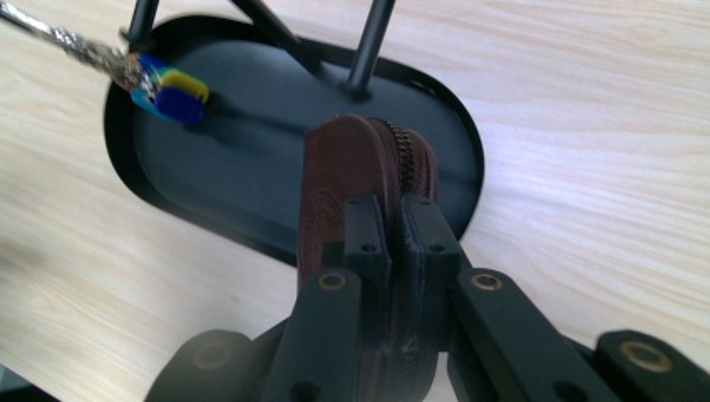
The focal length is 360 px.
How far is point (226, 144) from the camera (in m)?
0.29
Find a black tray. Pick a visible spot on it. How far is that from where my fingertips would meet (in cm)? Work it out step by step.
Where the fingertips would meet: at (383, 228), depth ~ 11.2 cm
Black tray: at (213, 171), depth ~ 29.5 cm
Ahead = object depth - fingertip depth = 29.5 - 11.2 = 18.3 cm
Right of the fingertips ~ -12.3 cm
Down from the fingertips ~ -3.3 cm
Distance = sqrt(ahead**2 + right**2 + down**2) = sqrt(18.3**2 + (-12.3)**2 + (-3.3)**2) = 22.3 cm
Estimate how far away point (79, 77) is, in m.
0.33
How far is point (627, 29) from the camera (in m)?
0.23
